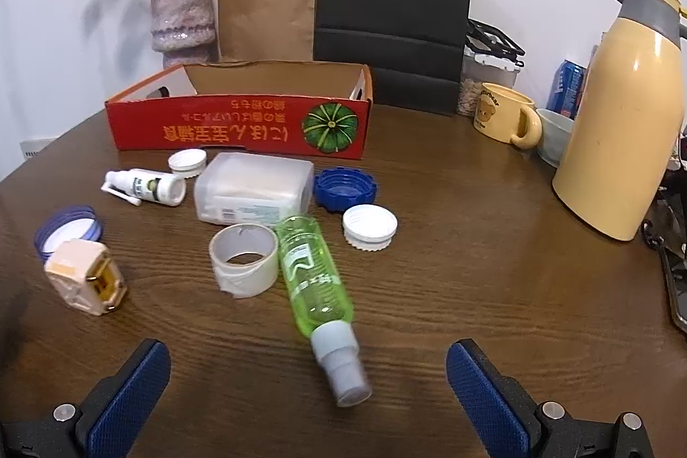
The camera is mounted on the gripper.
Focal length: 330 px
What's the green spray bottle's width? Round it.
=> approx. 3 centimetres
distance from camera to the red cardboard box? Round it.
=> approx. 32 centimetres
